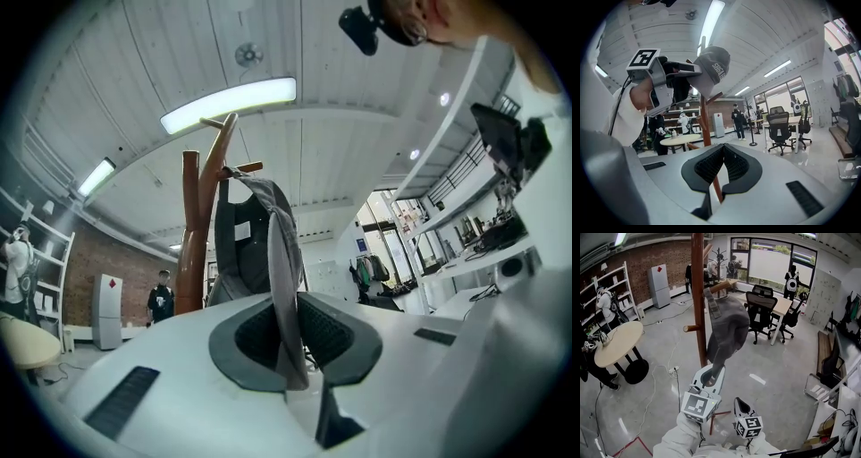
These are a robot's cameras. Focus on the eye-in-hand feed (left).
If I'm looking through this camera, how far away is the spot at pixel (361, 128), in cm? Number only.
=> 135.9
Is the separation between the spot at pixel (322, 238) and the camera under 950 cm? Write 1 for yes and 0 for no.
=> 1
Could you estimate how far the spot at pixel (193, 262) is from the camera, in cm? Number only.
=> 12.7
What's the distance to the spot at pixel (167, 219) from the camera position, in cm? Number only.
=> 236.2
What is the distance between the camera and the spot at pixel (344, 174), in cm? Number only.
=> 208.4
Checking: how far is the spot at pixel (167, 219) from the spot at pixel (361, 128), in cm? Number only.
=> 385.9
